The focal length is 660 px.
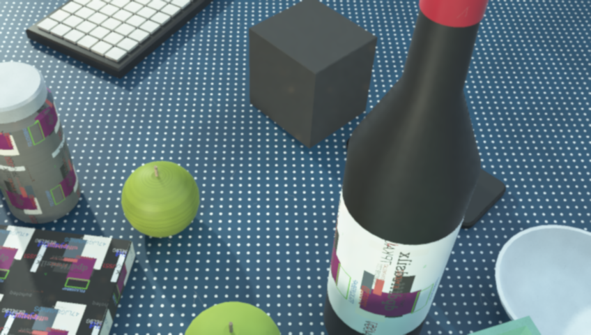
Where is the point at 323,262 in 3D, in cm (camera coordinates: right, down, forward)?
(2.3, 7.9, 54.5)

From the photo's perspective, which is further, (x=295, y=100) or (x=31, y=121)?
(x=295, y=100)

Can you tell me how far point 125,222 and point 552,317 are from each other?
35.8 centimetres

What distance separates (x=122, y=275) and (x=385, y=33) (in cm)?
42.2

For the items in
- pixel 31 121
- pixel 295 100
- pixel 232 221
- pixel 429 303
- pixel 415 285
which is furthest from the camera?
pixel 295 100

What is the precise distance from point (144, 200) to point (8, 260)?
0.375 ft

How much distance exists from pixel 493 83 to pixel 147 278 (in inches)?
16.56

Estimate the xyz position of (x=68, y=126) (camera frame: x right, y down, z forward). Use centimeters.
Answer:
(-22.1, -4.0, 63.9)

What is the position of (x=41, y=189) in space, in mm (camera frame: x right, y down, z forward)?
(-203, 18, 525)

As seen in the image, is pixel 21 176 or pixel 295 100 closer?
pixel 21 176

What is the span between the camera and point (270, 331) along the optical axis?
43.8 centimetres

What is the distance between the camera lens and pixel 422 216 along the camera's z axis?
0.36 m

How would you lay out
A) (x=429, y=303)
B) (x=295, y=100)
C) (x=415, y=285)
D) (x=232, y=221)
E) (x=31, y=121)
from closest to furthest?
(x=415, y=285)
(x=429, y=303)
(x=31, y=121)
(x=232, y=221)
(x=295, y=100)

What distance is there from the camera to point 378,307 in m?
0.43

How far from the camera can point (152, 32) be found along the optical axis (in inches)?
28.41

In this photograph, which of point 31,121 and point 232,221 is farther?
point 232,221

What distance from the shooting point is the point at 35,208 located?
538 mm

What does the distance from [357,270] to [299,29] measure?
27.4 cm

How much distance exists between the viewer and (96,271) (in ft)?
1.66

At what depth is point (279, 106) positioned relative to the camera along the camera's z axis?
0.63m

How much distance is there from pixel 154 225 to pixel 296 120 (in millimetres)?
178

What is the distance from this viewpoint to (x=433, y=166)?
34.0 cm

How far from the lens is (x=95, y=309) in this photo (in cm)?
48.4
